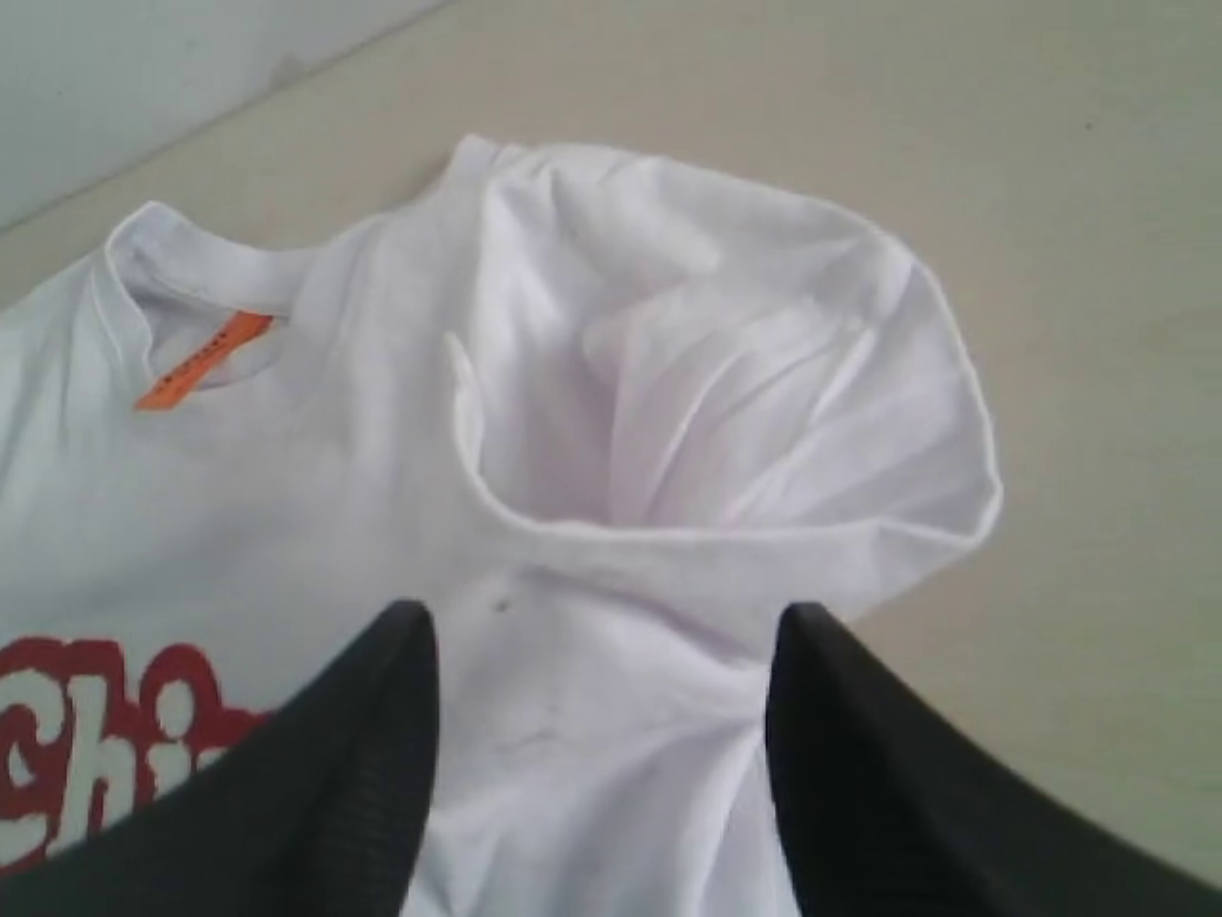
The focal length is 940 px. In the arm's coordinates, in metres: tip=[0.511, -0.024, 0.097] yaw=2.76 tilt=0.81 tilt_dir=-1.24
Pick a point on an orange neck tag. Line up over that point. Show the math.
Orange neck tag: pixel (201, 360)
Going straight down, the gripper lands at: (857, 661)
Error right in the image ≈ -0.220 m
Error up in the image ≈ 0.095 m
Image right, in the arm's axes = (cos(yaw), sin(yaw)) = (cos(2.76), sin(2.76)) = (-0.928, 0.372)
Image up, in the arm's axes = (-sin(yaw), cos(yaw)) = (-0.372, -0.928)
Move = error right × image right + error up × image up = -0.220 × (-0.928, 0.372) + 0.095 × (-0.372, -0.928) = (0.169, -0.170) m
New position = tip + move = (0.511, -0.024) + (0.169, -0.170) = (0.680, -0.194) m
Distance to move = √(0.169² + (-0.170)²) = 0.240 m
Lined up before moving (within 0.02 m)? 0.240 ≥ 0.02, so no
